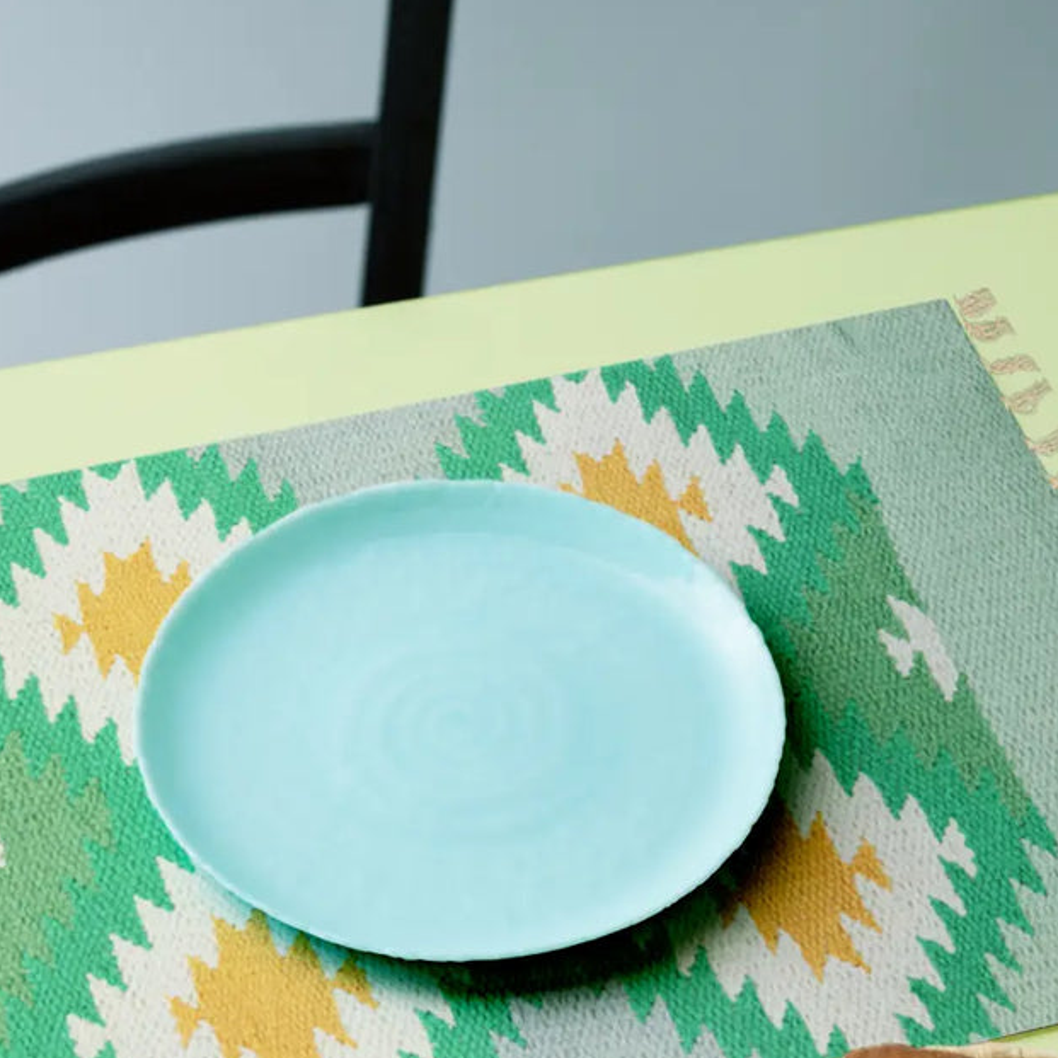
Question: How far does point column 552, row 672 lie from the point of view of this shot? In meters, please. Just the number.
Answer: 1.27

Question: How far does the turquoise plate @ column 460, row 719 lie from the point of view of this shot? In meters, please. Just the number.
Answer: 1.26

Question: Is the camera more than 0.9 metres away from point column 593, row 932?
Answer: yes

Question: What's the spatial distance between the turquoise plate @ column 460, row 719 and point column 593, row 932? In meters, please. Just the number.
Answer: 0.11

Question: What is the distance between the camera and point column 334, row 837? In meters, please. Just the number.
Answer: 1.22

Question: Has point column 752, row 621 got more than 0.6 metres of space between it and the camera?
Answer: yes

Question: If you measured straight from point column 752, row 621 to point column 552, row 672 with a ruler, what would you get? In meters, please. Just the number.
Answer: 0.07

